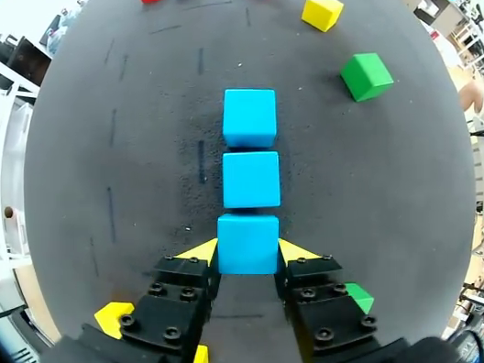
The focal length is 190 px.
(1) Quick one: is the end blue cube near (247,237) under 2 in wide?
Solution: yes
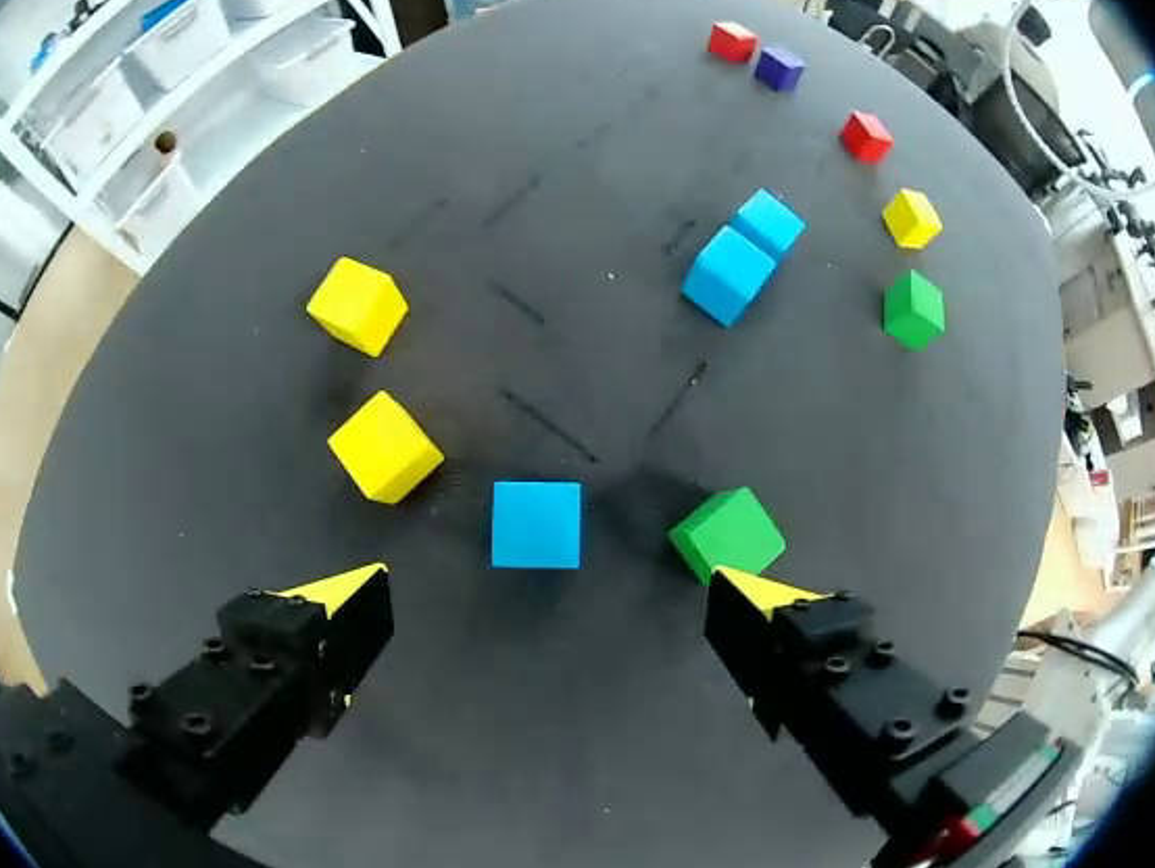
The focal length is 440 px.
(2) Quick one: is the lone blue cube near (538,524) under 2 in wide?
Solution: yes
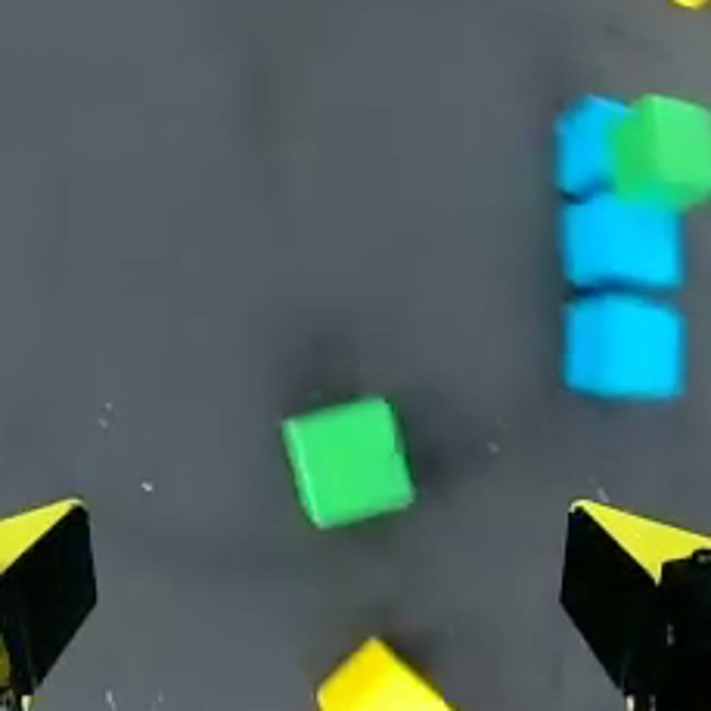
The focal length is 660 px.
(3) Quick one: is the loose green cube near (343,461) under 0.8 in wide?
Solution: no
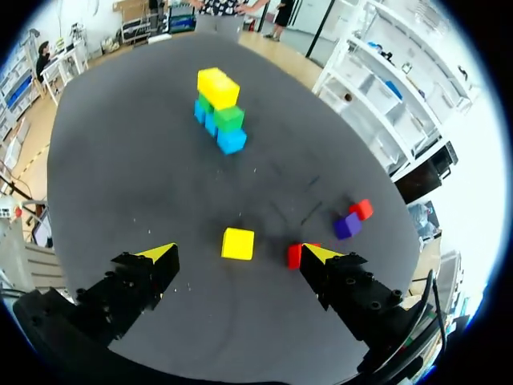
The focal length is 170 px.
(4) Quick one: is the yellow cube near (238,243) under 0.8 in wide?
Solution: no
